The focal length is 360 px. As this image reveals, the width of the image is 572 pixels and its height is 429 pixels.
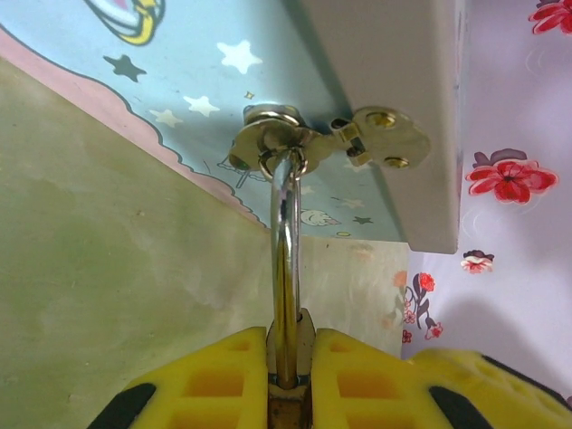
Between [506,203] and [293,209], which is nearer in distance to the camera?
[293,209]

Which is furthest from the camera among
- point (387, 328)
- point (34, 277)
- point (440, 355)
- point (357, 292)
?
point (387, 328)

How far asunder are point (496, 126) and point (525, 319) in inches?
11.83

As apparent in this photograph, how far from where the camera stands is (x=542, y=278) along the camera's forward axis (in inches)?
20.14

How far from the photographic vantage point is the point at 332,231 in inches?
5.43

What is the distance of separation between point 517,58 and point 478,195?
0.768 feet

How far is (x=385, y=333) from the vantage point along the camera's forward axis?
400 mm

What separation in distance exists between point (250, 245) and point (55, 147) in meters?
0.082

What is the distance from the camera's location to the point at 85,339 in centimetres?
8.3

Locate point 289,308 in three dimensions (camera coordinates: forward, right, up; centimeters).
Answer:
(6.8, 0.1, -1.8)

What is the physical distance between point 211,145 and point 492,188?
0.587m

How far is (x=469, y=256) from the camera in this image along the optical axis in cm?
55.8

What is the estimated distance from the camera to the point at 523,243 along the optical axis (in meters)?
0.529

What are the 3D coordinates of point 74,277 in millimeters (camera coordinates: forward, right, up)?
(80, -48, -14)

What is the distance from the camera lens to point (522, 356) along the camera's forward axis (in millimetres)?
507

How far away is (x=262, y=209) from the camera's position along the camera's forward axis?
0.421 ft

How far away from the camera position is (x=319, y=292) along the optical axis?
0.698ft

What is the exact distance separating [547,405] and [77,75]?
0.571 feet

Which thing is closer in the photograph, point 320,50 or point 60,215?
point 320,50

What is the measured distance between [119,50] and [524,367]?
630 millimetres

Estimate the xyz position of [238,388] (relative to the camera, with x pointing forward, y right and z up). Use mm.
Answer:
(65, -9, -32)

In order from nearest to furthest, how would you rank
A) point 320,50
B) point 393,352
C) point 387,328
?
point 320,50
point 387,328
point 393,352

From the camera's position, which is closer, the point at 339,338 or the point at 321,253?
the point at 339,338
